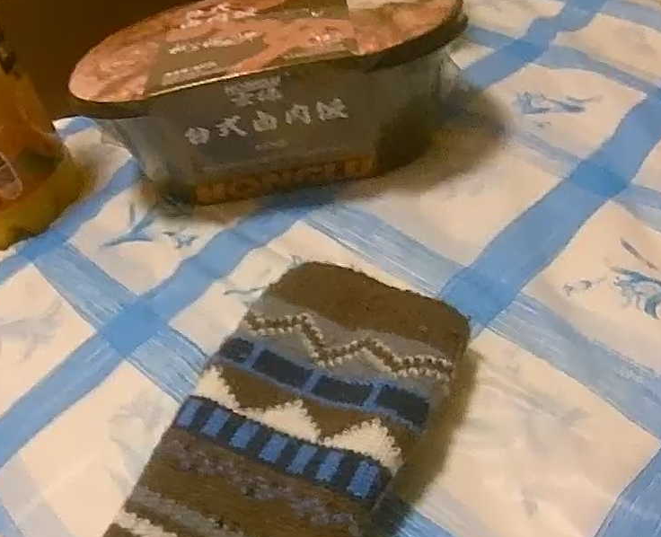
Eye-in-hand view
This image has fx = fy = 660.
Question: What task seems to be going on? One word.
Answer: Unclear

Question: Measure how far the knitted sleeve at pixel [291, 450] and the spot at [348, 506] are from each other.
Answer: About 3.2 centimetres apart.

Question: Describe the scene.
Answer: A patterned knitted item in brown, grey, white and blue lies on a white tablecloth with blue crossing bands and floral prints. Behind it is a dark oval food container with Chinese writing on its side and a picture on its lid. Part of an orange and yellow object shows at the left edge.

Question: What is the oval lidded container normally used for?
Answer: Holding a packaged meal

